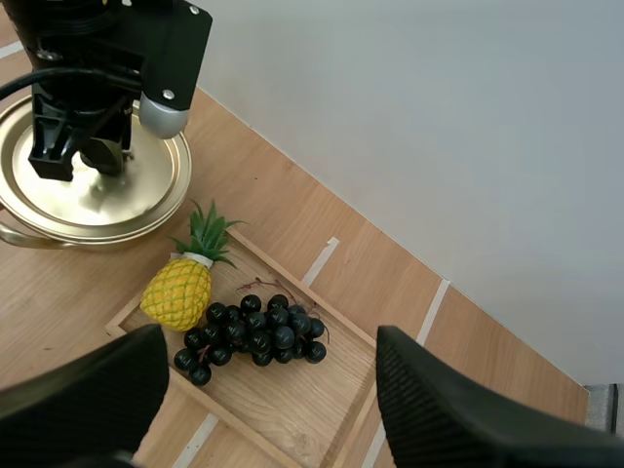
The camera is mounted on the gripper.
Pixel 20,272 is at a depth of 14 inches.
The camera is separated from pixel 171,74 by 8 inches.
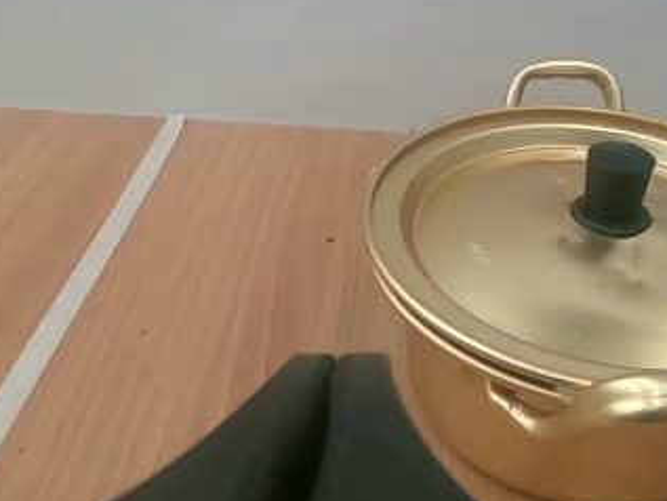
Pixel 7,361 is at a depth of 13 inches.
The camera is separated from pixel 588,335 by 9 inches.
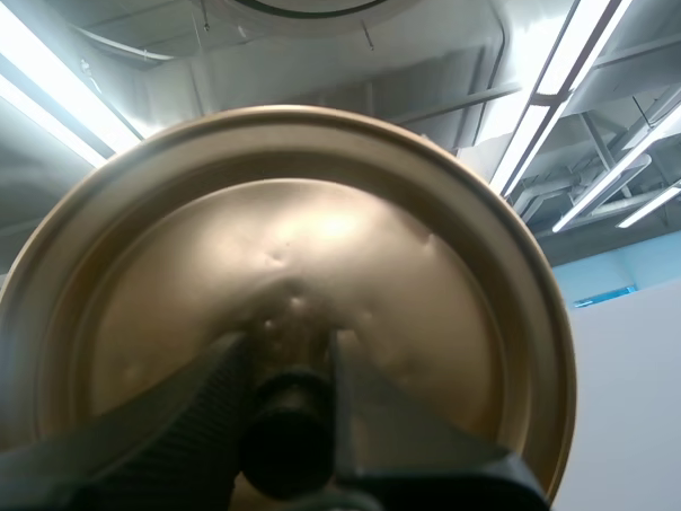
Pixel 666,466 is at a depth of 18 inches.
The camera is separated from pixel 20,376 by 5 inches.
